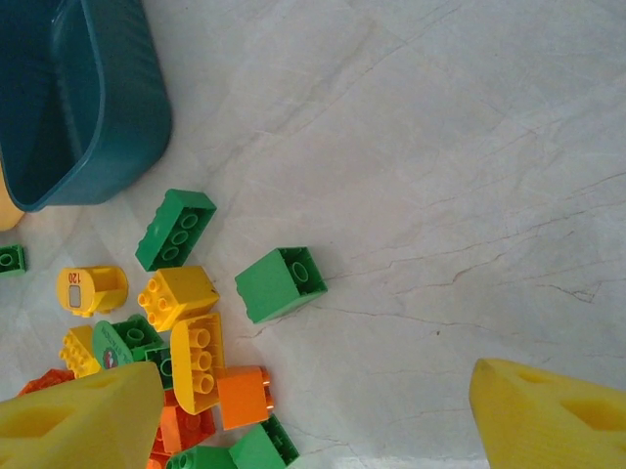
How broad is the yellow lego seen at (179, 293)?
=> 4.8 cm
